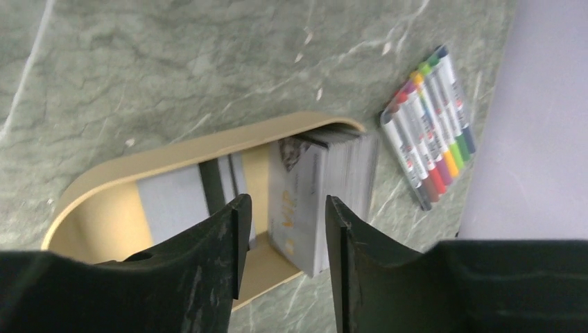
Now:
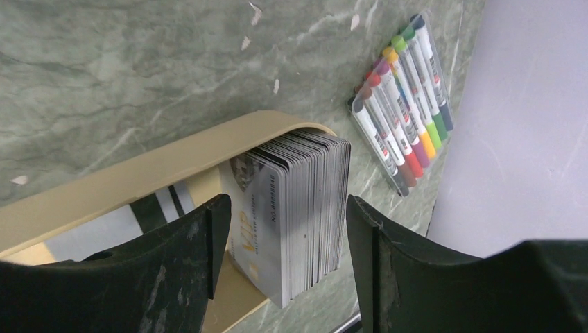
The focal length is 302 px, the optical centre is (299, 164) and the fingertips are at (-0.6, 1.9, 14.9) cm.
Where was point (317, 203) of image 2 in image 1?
[349, 185]
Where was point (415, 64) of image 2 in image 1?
[438, 88]
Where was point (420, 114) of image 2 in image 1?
[443, 133]
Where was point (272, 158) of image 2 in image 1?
[316, 141]
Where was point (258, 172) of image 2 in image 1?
[303, 153]
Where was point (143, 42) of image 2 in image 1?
[226, 50]
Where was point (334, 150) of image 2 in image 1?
[366, 141]
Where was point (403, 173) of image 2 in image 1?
[426, 187]
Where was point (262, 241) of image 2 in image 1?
[300, 217]
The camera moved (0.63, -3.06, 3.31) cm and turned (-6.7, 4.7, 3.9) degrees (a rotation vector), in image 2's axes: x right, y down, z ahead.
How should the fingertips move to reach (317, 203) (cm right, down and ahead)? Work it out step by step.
Same point in image 1: (349, 185)
Lens distortion: small
With the camera's turn undone = (349, 185) rotated by (6.7, -4.7, -3.9) degrees = (324, 147)
Shift in y = 147 - 203 = -56 px
Pixels from centre = 147 - 164 = -17 px
Depth = (focal length * move down - pixels from centre * move ahead) / shift = (302 * (-3.06) - (-17) * 3.31) / (-56) = (-924.12 - (-56.27)) / (-56) = -867.85 / (-56) = 15.5 cm
Right of the camera = (x - centre x) * depth / focal length = (317 - 299) * 15.5 / 302 = 0.9 cm
Down from the camera = (y - centre y) * depth / focal length = (203 - 164) * 15.5 / 302 = 2.0 cm
Offset = (right, down, depth) - fingertips = (0.9, 2.0, 15.5) - (-0.6, 1.9, 14.9) = (1.5, 0.1, 0.6) cm
Would closing now pinch that exact spot? yes
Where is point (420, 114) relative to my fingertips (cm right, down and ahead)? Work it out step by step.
Same point in image 1: (443, 133)
Lens distortion: small
With the camera's turn undone = (443, 133) rotated by (6.7, -4.7, -3.9) degrees = (413, 90)
Shift in y = 90 - 114 = -24 px
Pixels from centre = 90 - 164 = -74 px
Depth = (focal length * move down - pixels from centre * move ahead) / shift = (302 * (-3.06) - (-74) * 3.31) / (-24) = (-924.12 - (-244.94)) / (-24) = -679.18 / (-24) = 28.3 cm
Right of the camera = (x - centre x) * depth / focal length = (420 - 299) * 28.3 / 302 = 11.3 cm
Down from the camera = (y - centre y) * depth / focal length = (114 - 164) * 28.3 / 302 = -4.7 cm
Offset = (right, down, depth) - fingertips = (11.3, -4.7, 28.3) - (-0.6, 1.9, 14.9) = (11.9, -6.6, 13.4) cm
Would closing now pinch that exact spot? no
